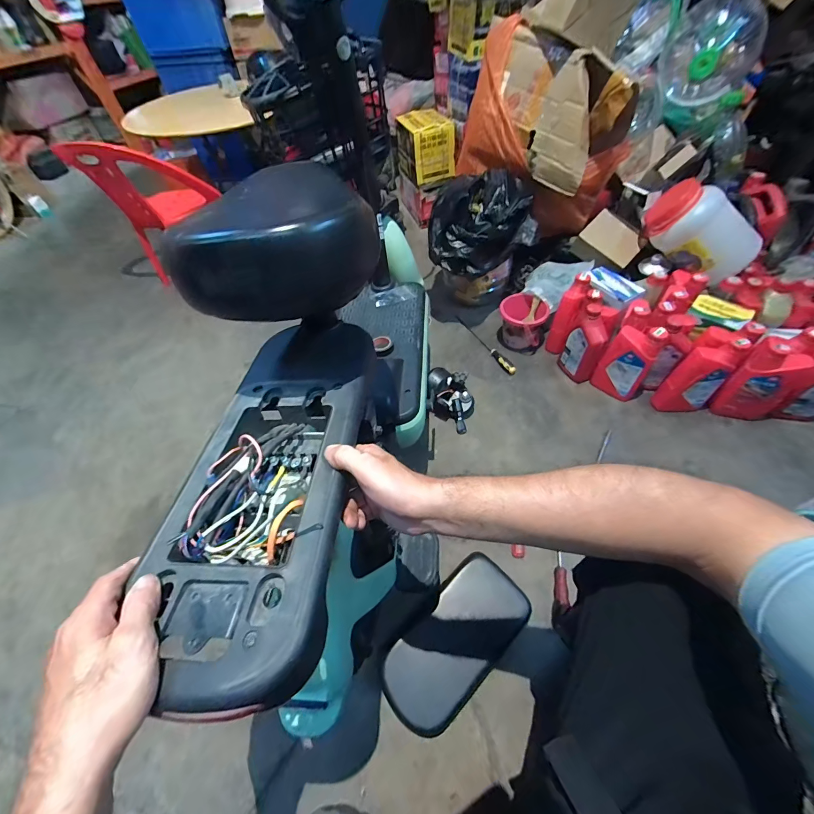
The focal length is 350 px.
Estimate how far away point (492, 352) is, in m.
1.16
